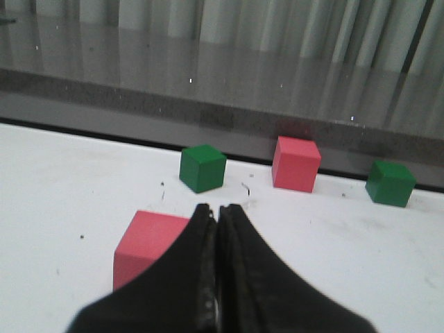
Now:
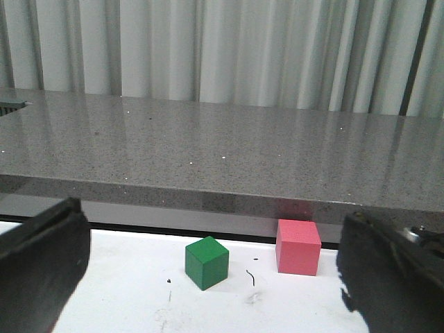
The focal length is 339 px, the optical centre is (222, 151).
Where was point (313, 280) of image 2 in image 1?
[308, 196]
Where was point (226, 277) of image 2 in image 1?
[221, 185]
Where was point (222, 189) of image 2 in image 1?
[222, 103]
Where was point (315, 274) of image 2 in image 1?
[311, 191]
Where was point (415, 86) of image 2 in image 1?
[421, 42]
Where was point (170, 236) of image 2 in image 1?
[165, 149]
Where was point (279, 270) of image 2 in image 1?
[275, 185]
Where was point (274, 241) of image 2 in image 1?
[271, 163]
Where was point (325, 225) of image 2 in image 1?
[324, 150]
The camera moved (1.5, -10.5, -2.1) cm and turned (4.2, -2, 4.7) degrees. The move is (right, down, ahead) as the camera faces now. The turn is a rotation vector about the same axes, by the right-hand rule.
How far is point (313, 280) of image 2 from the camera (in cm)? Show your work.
Same point in image 1: (308, 196)
Lens distortion: small
Corrected for the turn = (308, 196) rotated by (-4.2, 2, -4.7) degrees = (326, 214)
Parallax in y = 214 - 280 = -66 px
Pixels from centre = 214 - 151 = 63 px
Depth = (focal length * move down - pixels from centre * move ahead) / parallax = (339 * (-10.5) - 63 * (-2.1)) / (-66) = (-3559.5 - (-132.3)) / (-66) = -3427.2 / (-66) = 51.9 cm
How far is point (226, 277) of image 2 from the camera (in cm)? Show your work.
Same point in image 1: (221, 185)
Lens distortion: small
Corrected for the turn = (221, 185) rotated by (-4.2, 2, -4.7) degrees = (237, 210)
Parallax in y = 210 - 277 = -67 px
Pixels from centre = 210 - 151 = 59 px
Depth = (focal length * move down - pixels from centre * move ahead) / parallax = (339 * (-10.5) - 59 * (-2.1)) / (-67) = (-3559.5 - (-123.9)) / (-67) = -3435.6 / (-67) = 51.3 cm
